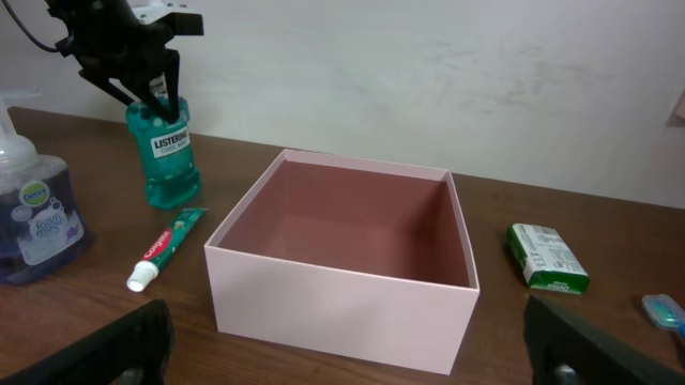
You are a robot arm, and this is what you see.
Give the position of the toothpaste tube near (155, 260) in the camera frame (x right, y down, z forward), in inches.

(-7.1, 2.7, 13.3)

